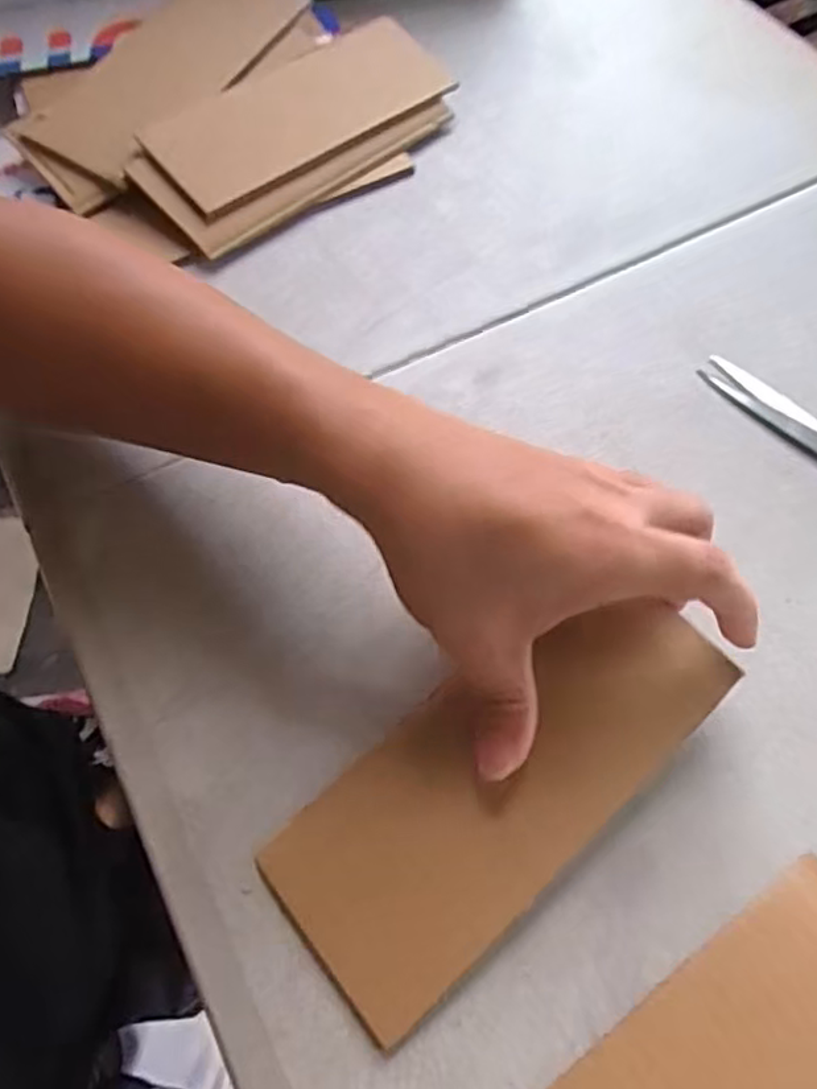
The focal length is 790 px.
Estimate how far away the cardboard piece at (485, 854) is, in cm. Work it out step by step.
Edges: (679, 612), (322, 969)
Physical size ≈ 18.3 cm
Size in pixels = √((679 − 322)² + (969 − 612)²) = 505 px
Depth = focal length × physical size ÷ size in pixels = 790 × 18.3 ÷ 505 = 28.6 cm
